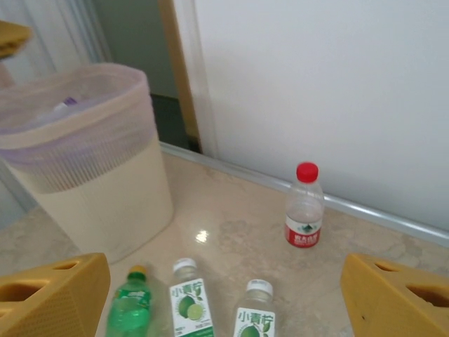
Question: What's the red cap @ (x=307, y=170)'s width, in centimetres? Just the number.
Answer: 3.0

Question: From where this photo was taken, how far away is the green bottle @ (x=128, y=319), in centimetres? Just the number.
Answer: 38.9

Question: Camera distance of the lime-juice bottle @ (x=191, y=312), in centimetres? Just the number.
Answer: 39.4

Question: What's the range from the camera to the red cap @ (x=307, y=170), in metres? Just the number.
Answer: 0.406

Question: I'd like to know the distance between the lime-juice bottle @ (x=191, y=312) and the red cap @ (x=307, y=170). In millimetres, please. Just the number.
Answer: 266

